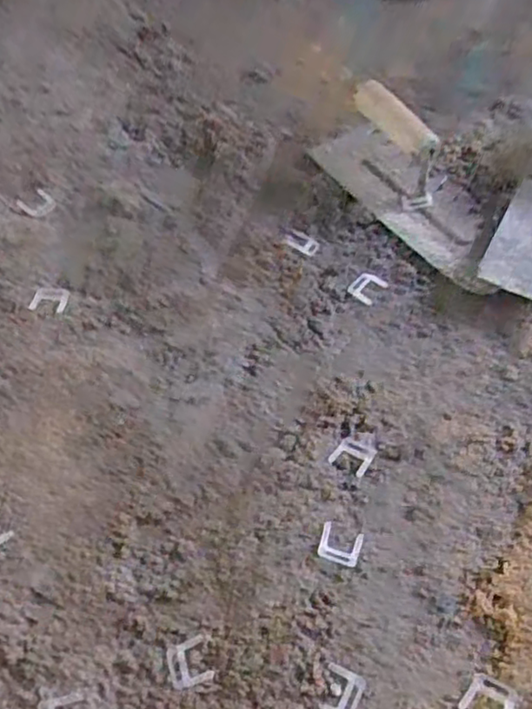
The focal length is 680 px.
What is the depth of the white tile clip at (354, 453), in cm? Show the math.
Endpoints: (335, 448), (370, 466)
True span ≈ 3.2 cm
Apparent span = √((370 − 335)² + (466 − 448)²) = 39 px
Depth = focal length × true span / apparent span = 680 × 3.2 / 39 = 55.8 cm
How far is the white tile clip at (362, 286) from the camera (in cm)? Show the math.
Endpoints: (378, 276), (356, 300)
True span ≈ 3.1 cm
Apparent span = √((378 − 356)² + (300 − 276)²) = 33 px
Depth = focal length × true span / apparent span = 680 × 3.1 / 33 = 63.9 cm
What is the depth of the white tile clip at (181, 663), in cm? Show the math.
Endpoints: (183, 641), (194, 687)
True span ≈ 3.3 cm
Apparent span = √((194 − 183)² + (687 − 641)²) = 47 px
Depth = focal length × true span / apparent span = 680 × 3.3 / 47 = 47.7 cm
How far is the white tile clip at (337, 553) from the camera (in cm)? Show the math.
Endpoints: (320, 538), (361, 552)
True span ≈ 3.3 cm
Apparent span = √((361 − 320)² + (552 − 538)²) = 43 px
Depth = focal length × true span / apparent span = 680 × 3.3 / 43 = 52.2 cm
